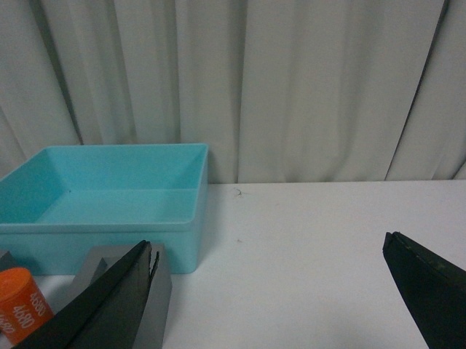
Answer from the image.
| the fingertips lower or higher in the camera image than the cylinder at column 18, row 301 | higher |
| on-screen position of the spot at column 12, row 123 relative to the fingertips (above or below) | above |
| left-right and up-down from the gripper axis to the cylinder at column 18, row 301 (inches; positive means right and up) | [-9.1, -7.5] |
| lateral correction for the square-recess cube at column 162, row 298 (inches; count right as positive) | -3.6 |
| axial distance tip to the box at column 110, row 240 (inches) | 8.1 |
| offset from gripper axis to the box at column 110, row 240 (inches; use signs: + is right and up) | [-6.6, -7.3] |
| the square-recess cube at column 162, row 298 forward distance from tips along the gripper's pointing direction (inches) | 5.7 |
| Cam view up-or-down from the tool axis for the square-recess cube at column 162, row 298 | down |
